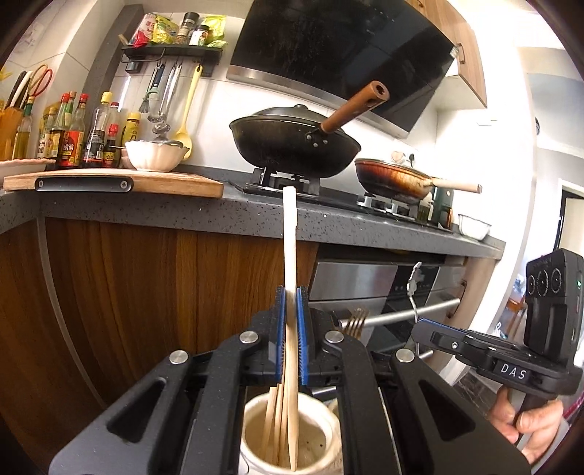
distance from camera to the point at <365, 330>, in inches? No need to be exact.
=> 18 in.
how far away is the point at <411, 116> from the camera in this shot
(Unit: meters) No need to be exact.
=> 0.85 m.
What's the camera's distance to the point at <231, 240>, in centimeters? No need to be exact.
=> 31 cm.
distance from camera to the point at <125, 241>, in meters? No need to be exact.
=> 0.25 m.
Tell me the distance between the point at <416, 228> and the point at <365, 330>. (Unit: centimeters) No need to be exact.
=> 26 cm.
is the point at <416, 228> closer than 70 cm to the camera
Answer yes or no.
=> Yes.
